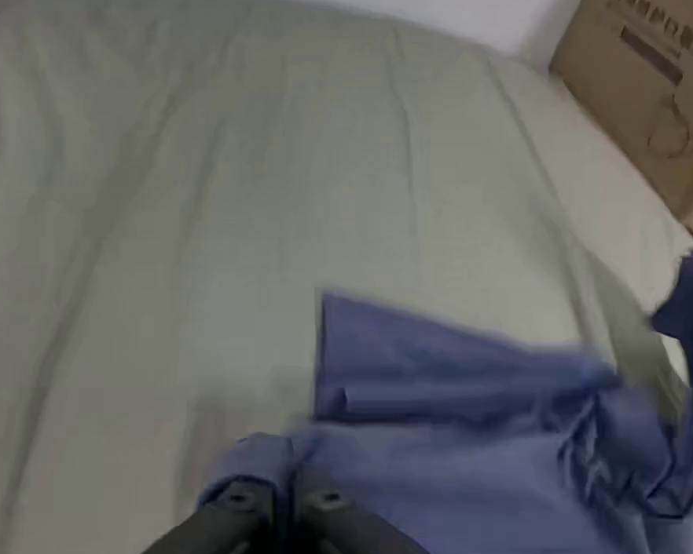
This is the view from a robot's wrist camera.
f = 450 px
Question: Tell me if point [409, 513] is beyond 10 cm from the camera.
Answer: yes

Question: Is point [31, 389] nearer the camera than point [73, 258] is?
Answer: yes

Question: please estimate depth for point [26, 471]
Report lengths in centimeters.
Answer: 20.1

